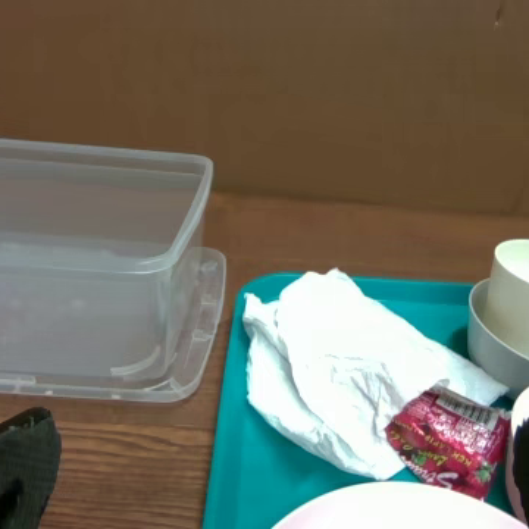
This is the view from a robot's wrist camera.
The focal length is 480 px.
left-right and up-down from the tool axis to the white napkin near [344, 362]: right 3.5 centimetres; down 12.0 centimetres
